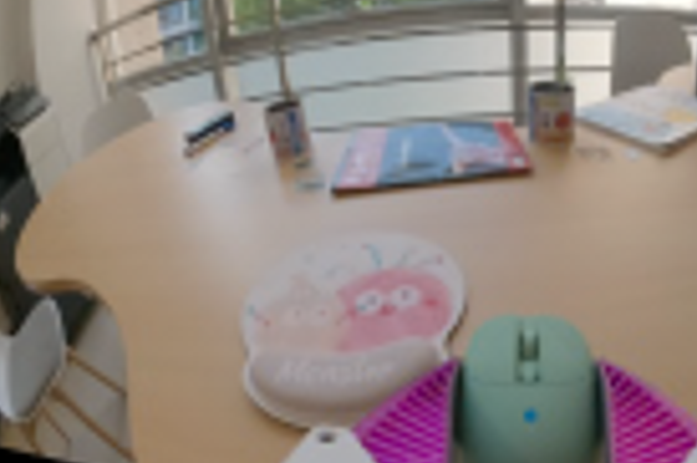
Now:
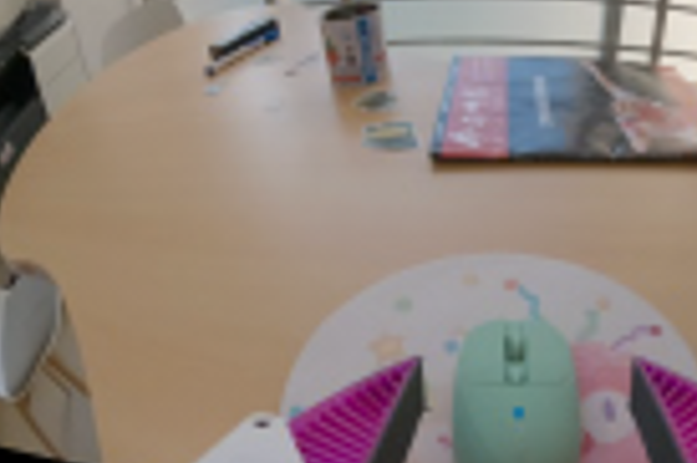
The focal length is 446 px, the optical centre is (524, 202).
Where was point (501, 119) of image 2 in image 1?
[376, 165]
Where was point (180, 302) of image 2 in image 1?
[185, 277]
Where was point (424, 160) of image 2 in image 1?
[328, 194]
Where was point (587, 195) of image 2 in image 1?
[420, 201]
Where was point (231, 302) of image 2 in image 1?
[216, 272]
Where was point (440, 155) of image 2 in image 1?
[336, 189]
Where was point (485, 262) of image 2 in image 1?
[354, 237]
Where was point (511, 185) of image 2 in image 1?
[376, 201]
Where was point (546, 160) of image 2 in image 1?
[400, 186]
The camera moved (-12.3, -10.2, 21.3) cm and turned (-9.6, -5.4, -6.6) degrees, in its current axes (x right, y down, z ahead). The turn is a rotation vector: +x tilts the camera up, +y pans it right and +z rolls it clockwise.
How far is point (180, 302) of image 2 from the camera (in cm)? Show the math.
Match in image 1: (185, 277)
Lens distortion: too large to triangulate
Depth ≈ 24.4 cm
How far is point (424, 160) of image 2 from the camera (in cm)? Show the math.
Match in image 1: (328, 194)
Lens distortion: too large to triangulate
Depth ≈ 37.3 cm
